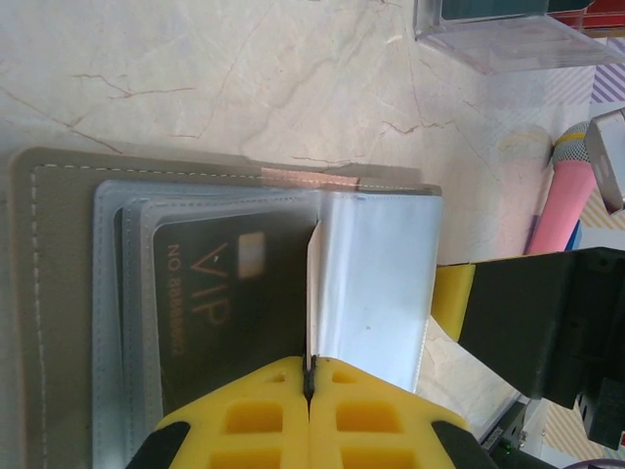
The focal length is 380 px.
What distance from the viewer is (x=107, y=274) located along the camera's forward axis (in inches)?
3.35

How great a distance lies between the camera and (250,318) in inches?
4.40

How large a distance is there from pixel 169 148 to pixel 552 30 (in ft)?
0.54

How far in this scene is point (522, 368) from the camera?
0.15 metres

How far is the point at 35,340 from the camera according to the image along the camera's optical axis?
0.253ft

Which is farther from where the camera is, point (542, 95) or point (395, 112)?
point (542, 95)

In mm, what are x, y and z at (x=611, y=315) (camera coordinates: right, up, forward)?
(113, -29, 141)

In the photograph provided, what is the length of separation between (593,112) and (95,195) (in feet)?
2.19

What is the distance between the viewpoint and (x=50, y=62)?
0.07 m

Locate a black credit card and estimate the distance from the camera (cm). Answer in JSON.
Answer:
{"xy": [235, 304], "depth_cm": 10.8}

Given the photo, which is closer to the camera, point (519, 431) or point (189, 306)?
point (189, 306)

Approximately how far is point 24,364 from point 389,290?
0.12 m

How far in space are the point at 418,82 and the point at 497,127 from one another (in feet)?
0.37

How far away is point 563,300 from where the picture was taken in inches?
5.83

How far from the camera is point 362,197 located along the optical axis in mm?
141

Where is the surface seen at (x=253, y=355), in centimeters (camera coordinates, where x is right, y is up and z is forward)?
(-1.6, -3.6, 11.4)

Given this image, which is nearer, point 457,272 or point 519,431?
point 457,272

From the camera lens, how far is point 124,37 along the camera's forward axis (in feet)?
0.27

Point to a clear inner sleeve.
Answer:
[376,283]
